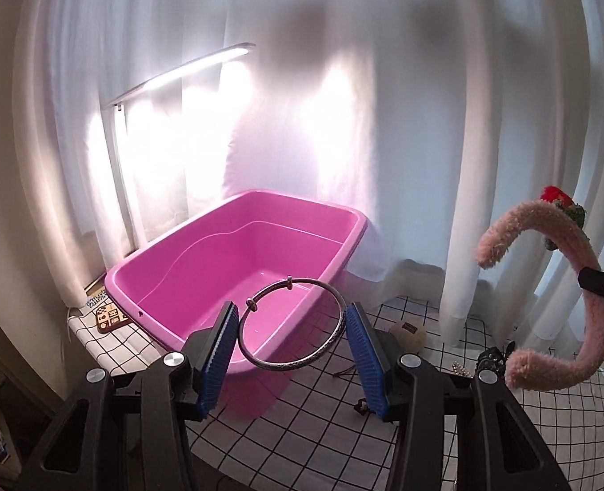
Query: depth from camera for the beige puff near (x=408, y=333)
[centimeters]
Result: About 40.6 centimetres.
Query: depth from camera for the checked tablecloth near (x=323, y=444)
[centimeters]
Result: About 29.0 centimetres.
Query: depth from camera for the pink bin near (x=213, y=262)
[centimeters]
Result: About 47.1 centimetres.
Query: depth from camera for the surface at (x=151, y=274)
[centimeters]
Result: About 35.0 centimetres.
